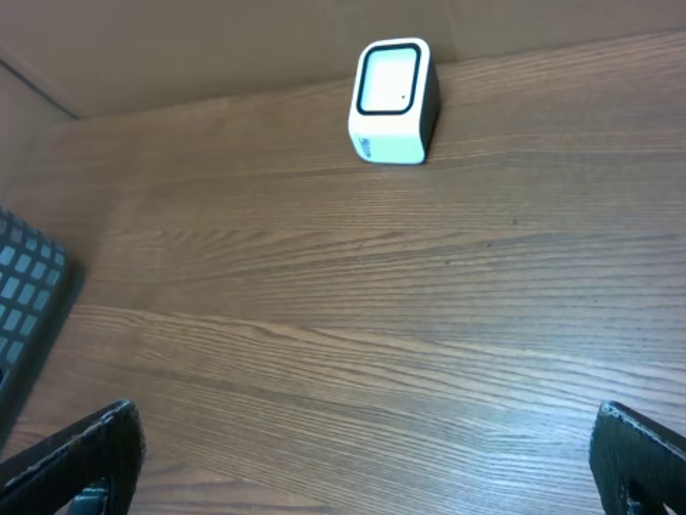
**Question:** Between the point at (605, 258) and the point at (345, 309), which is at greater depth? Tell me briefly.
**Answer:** The point at (345, 309) is the farther one.

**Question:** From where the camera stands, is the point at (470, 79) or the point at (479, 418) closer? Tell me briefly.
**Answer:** Closer: the point at (479, 418)

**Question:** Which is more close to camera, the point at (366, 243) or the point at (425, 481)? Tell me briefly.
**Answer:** The point at (425, 481), I think.

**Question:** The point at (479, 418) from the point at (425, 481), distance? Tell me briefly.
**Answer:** About 72 millimeters, straight-line.

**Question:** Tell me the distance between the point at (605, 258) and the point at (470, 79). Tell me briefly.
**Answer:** Around 289 millimeters.

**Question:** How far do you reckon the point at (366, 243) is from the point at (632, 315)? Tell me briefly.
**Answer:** ~274 millimeters

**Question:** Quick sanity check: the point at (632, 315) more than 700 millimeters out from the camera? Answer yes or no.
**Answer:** no

